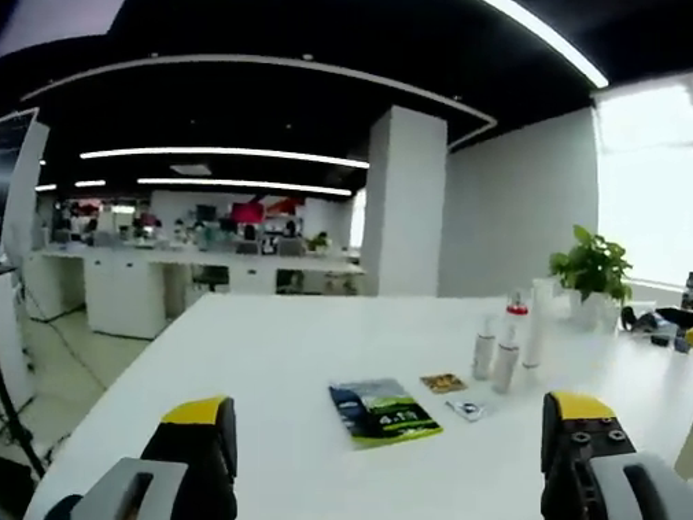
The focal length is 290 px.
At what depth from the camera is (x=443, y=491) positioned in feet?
0.645

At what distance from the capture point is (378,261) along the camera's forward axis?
2.912m

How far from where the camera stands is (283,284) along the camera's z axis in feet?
13.062

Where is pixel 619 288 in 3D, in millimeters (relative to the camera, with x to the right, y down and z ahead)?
(990, 101, 710)

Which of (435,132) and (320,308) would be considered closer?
(320,308)

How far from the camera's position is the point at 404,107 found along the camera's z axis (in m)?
2.837

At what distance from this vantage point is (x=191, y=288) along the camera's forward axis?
9.478ft

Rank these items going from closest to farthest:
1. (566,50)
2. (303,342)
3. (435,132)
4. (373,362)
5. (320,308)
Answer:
(373,362)
(303,342)
(320,308)
(566,50)
(435,132)

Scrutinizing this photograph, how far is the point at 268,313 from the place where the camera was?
2.749ft

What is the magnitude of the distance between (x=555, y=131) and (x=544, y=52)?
876mm

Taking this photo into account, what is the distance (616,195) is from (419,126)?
212.5 cm

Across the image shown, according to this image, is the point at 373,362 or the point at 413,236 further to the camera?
the point at 413,236

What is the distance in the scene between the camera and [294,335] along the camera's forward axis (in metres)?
0.661

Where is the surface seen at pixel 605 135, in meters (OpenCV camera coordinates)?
(2.210, -1.139, 1.600)

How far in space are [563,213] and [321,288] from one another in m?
3.136

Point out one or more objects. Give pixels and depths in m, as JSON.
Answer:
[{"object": "white bench", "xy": [343, 497], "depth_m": 0.197}, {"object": "bottles", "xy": [507, 349], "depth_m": 0.382}, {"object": "green leaflet", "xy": [383, 412], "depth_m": 0.349}]

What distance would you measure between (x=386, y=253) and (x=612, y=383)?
2.546 m

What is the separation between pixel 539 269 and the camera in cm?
232.2
